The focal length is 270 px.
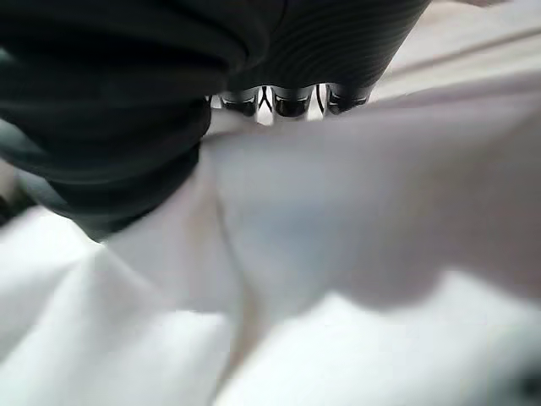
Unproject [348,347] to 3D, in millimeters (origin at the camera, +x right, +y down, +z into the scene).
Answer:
(21, 30, 62)

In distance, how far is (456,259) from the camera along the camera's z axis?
0.066m

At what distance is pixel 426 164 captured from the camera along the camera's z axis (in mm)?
73

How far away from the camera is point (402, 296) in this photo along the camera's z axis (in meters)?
0.065

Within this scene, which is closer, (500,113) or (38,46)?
(38,46)

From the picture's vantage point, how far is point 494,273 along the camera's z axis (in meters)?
0.061

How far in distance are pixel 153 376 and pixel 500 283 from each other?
87mm

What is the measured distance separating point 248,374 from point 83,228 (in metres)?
0.056

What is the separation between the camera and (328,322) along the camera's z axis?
66 mm

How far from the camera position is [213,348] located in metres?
0.070

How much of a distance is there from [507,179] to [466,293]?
3.1 centimetres

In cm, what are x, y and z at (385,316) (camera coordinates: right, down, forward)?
(3.0, 2.4, 6.4)

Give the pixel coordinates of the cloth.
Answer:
[338,211]

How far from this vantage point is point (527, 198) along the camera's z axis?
0.212 ft

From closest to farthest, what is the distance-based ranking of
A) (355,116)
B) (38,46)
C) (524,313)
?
(38,46)
(524,313)
(355,116)

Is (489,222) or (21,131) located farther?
(489,222)

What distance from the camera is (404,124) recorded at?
0.073 metres

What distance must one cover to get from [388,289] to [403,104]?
5.2 cm
